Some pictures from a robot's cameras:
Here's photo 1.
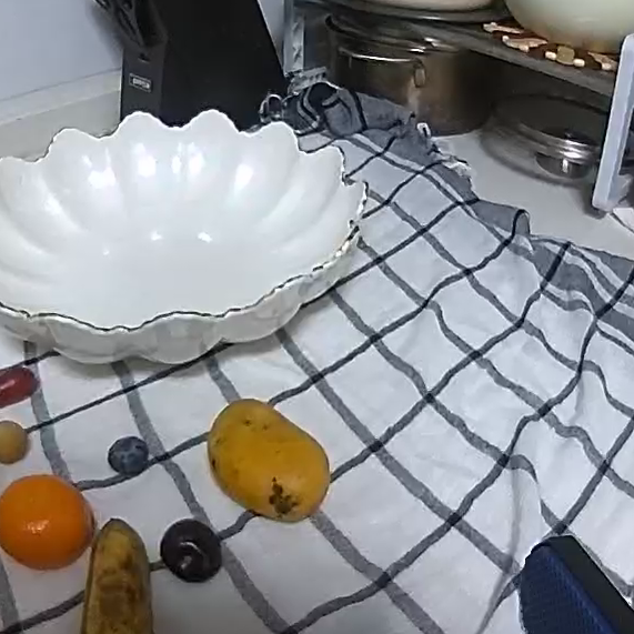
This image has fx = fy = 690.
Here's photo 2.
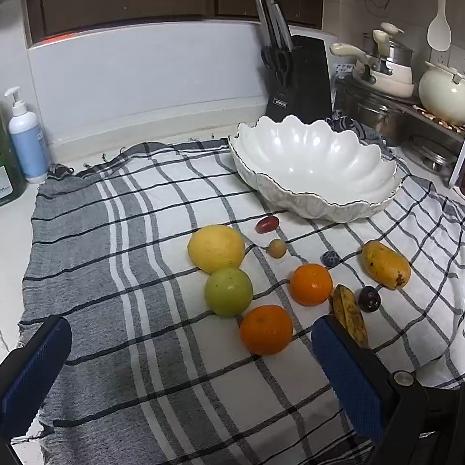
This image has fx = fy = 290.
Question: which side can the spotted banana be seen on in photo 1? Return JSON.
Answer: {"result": "left"}

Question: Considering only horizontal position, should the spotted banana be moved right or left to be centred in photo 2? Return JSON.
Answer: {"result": "left"}

